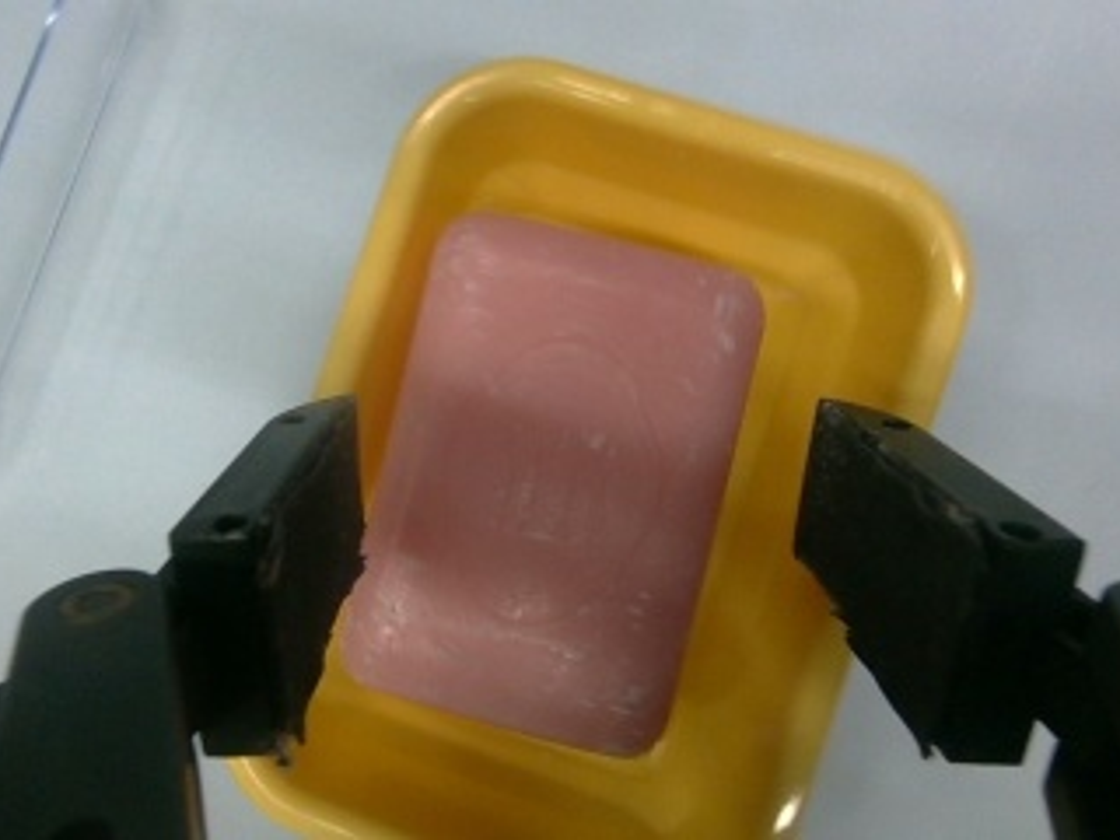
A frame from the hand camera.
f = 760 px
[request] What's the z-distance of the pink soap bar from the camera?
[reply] 11.3 centimetres
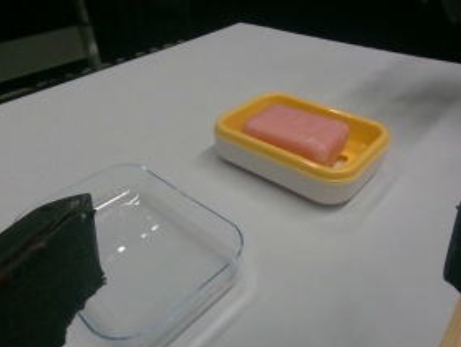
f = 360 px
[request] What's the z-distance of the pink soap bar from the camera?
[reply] 27.4 centimetres
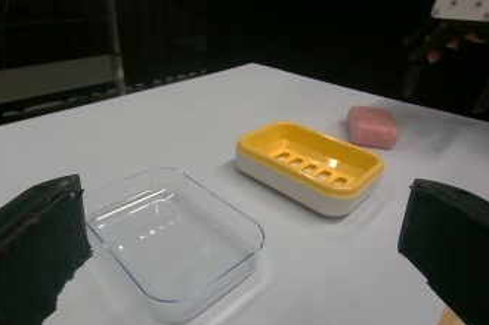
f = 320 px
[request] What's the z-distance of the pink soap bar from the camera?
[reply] 39.5 centimetres
